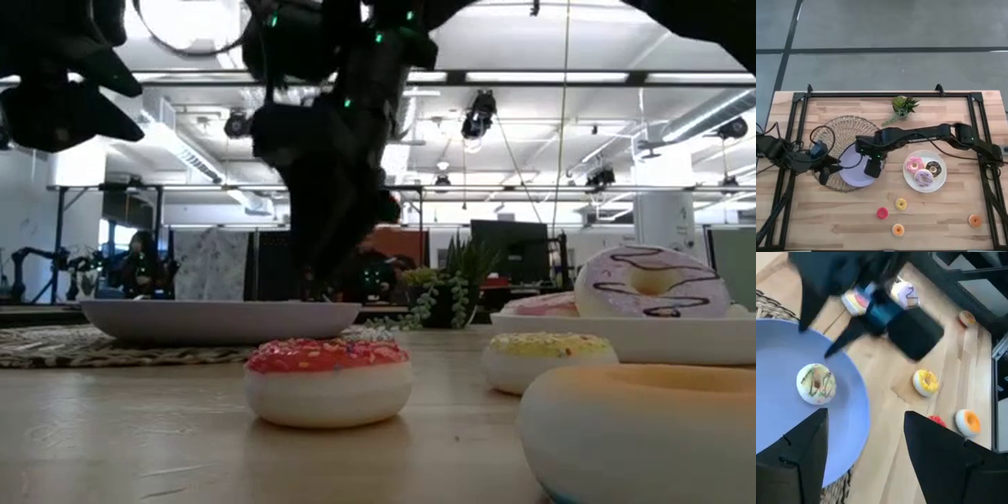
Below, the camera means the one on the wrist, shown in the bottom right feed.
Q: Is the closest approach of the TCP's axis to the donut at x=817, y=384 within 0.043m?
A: Nope.
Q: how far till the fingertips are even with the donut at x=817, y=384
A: Roughly 154mm.
